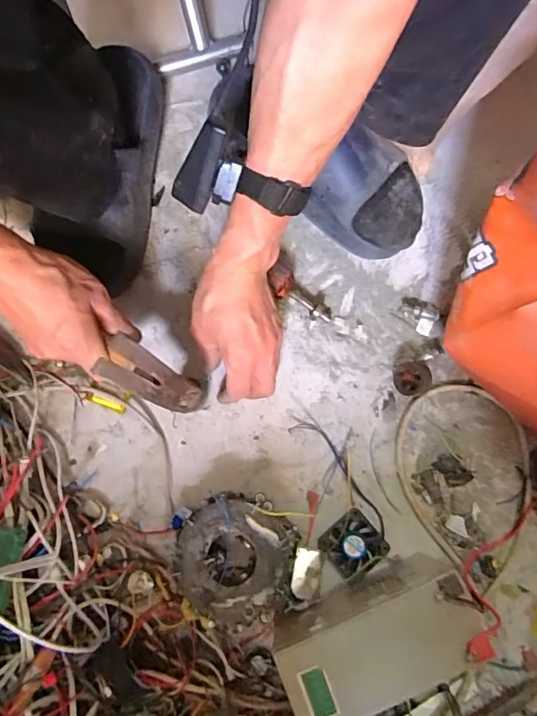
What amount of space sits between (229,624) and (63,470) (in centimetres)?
21.0

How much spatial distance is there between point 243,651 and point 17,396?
0.317m

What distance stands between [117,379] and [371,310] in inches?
10.75

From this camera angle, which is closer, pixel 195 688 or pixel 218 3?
pixel 195 688

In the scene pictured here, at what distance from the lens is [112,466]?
47.5 centimetres

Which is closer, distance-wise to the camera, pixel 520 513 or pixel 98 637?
pixel 98 637

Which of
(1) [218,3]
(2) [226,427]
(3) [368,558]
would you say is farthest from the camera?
(1) [218,3]

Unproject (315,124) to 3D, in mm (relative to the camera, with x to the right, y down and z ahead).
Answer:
(31, -155, 320)

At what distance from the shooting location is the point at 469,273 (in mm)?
426

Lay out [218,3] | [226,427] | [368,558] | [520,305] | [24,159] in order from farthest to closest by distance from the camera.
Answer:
[218,3], [226,427], [368,558], [520,305], [24,159]

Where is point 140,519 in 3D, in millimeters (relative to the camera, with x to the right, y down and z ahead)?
(-122, 154, 461)

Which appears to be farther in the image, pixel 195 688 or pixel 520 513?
pixel 520 513

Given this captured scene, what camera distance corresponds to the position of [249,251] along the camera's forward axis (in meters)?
0.393

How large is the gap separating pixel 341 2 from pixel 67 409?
0.406 m

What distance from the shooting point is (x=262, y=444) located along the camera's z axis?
0.478 metres

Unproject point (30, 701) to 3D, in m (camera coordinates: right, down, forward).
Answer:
(-0.192, 0.276, 0.388)

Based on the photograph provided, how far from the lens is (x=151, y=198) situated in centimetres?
54.6

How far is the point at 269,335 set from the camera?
0.414 m

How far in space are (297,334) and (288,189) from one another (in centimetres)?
18.1

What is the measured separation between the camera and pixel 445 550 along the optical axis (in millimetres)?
449

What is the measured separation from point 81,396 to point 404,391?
32.2cm

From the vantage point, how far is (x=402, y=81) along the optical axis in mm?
376

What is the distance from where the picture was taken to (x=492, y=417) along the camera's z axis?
0.493 metres
